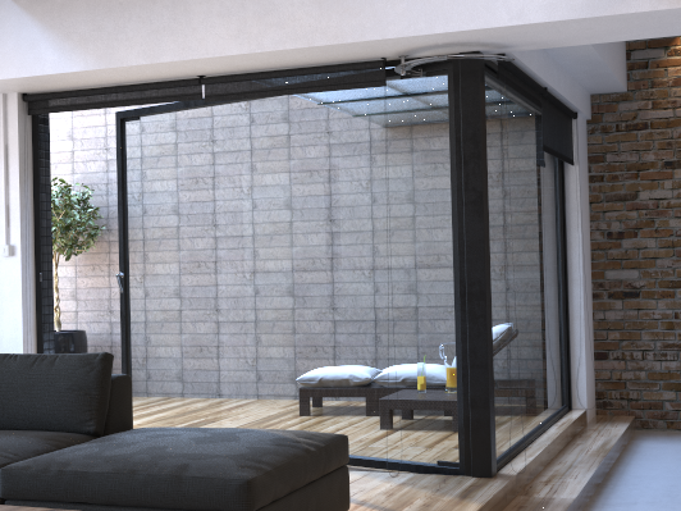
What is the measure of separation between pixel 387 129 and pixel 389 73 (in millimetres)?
376

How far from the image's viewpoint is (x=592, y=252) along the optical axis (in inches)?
329

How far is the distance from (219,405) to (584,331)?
278 cm

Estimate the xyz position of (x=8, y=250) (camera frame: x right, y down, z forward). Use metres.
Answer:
(-1.85, -0.03, 6.24)

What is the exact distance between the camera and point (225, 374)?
6.52m

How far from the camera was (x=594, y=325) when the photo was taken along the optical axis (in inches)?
329

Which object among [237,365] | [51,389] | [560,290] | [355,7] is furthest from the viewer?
[560,290]

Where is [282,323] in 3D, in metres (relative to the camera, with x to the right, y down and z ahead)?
(-0.32, 0.37, 6.27)

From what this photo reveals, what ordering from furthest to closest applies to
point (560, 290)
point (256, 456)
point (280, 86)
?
1. point (560, 290)
2. point (280, 86)
3. point (256, 456)

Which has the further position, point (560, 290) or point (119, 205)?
point (560, 290)

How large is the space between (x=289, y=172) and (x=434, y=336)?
4.13 feet

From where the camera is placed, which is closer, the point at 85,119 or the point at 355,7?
the point at 355,7

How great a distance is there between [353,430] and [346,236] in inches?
40.3

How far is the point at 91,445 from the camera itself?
172 inches

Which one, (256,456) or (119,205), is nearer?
(256,456)

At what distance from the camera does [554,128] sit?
23.6 feet

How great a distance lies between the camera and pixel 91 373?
189 inches

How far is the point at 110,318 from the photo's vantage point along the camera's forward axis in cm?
972

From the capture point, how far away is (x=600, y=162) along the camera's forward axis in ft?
27.3

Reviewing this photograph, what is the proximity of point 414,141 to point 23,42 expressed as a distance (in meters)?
2.07

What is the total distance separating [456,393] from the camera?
5.61 meters

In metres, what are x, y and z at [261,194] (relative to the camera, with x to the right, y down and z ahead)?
(-0.44, -0.34, 6.35)

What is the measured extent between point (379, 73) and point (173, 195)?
1736mm
